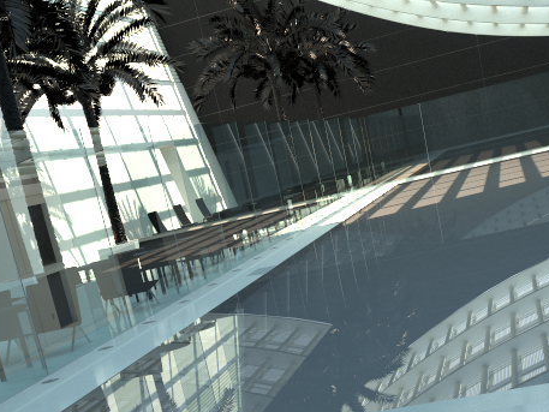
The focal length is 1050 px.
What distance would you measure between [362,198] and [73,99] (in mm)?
11621

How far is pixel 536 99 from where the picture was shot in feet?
137

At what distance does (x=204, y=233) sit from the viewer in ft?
61.3

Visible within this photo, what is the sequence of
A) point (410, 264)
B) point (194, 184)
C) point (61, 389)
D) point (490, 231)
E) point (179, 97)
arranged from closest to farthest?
1. point (61, 389)
2. point (410, 264)
3. point (490, 231)
4. point (194, 184)
5. point (179, 97)

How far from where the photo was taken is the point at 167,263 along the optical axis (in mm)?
16395

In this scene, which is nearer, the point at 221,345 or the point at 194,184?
the point at 221,345

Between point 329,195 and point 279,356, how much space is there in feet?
73.5

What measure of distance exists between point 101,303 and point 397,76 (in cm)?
3193

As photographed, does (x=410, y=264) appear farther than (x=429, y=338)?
Yes

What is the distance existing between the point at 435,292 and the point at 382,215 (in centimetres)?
1424

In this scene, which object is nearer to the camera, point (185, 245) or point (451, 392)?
point (451, 392)

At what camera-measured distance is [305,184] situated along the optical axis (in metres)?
28.7

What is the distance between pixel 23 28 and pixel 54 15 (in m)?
3.35

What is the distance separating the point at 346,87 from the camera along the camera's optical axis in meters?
44.5

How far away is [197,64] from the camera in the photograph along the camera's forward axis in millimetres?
45679

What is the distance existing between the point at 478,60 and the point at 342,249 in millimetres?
25726

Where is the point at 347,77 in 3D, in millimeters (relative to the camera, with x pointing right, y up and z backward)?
(2903, 4900, -44481)

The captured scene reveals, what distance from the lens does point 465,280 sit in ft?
39.2

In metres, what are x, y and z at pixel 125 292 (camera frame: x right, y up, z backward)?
(-2.03, -1.15, -14.42)

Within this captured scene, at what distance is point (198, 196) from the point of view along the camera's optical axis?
18829mm

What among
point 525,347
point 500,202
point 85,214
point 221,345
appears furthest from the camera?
point 500,202

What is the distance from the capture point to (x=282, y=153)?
26.6 m

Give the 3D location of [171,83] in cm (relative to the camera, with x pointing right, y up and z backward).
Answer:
(-412, 469, -4431)
